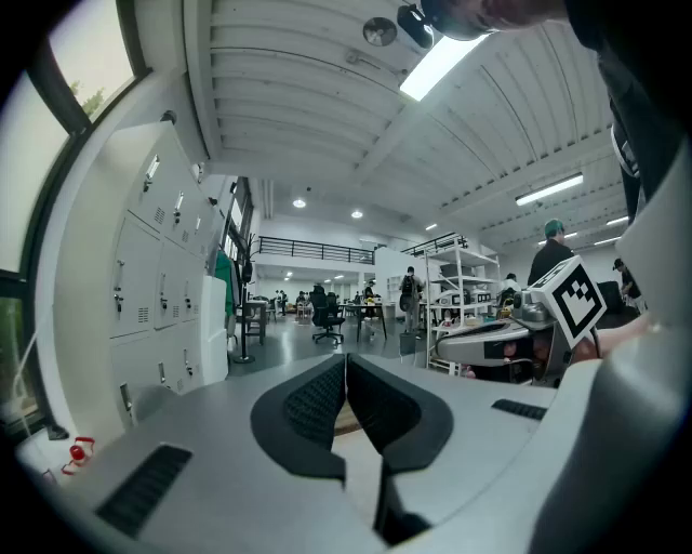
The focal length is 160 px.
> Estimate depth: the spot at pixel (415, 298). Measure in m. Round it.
3.66 m.
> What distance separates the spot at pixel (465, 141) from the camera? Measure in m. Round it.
1.40 m from the camera.
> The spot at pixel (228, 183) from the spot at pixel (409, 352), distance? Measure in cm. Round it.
The distance is about 414 cm.
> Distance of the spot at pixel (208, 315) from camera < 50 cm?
no
